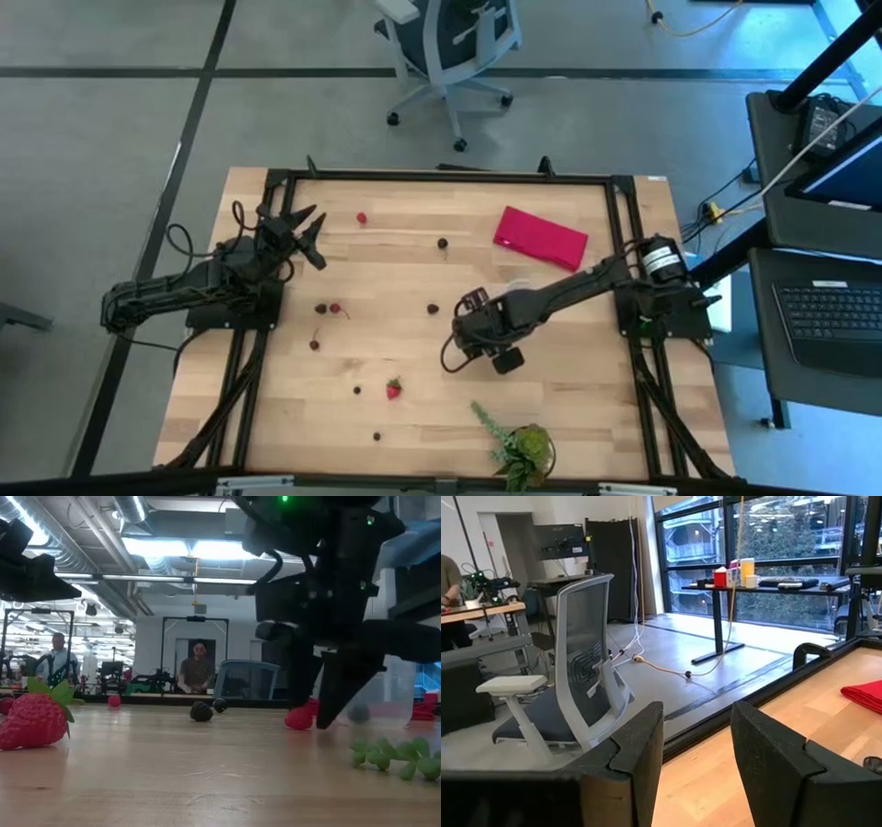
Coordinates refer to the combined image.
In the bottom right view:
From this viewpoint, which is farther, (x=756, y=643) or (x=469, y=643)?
(x=756, y=643)

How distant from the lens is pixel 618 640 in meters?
4.13

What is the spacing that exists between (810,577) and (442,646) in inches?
119.84

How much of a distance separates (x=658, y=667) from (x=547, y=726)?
5.984ft

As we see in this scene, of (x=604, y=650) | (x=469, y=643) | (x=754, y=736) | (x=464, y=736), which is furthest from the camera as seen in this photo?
(x=469, y=643)

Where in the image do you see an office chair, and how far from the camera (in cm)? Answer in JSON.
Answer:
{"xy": [573, 671], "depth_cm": 118.1}

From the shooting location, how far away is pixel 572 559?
3.20 meters

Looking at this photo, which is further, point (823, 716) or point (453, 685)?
point (453, 685)

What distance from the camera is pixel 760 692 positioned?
511 mm

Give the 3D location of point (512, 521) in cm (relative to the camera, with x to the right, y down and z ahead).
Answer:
(-236.8, -222.8, 480.3)

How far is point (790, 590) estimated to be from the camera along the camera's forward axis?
1.97m

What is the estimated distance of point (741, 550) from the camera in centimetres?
366.3

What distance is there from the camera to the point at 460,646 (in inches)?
105.13

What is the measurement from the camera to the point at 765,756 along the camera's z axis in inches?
2.90

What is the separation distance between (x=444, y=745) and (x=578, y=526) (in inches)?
85.87

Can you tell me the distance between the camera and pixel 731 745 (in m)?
0.40

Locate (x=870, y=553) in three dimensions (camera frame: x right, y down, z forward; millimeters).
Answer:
(715, -369, 983)

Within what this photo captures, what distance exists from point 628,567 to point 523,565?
6.117 ft
